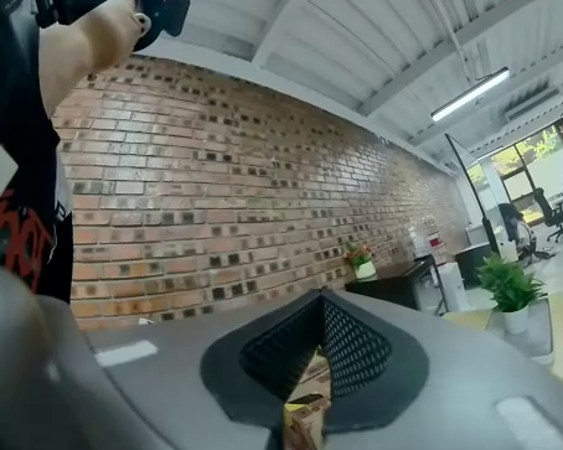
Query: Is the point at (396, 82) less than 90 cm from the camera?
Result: No
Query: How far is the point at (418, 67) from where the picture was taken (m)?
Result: 1.304
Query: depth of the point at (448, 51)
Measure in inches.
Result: 37.7
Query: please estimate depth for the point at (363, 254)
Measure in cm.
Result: 103.7
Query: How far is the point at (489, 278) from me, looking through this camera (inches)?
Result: 14.1
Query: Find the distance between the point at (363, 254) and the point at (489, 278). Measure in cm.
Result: 69.4
